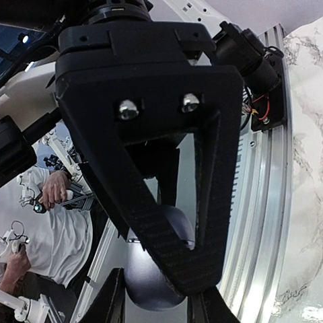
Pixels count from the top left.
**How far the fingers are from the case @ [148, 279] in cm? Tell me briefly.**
Straight-line range from the fingertips to the case @ [148, 279]: 1.7 centimetres.

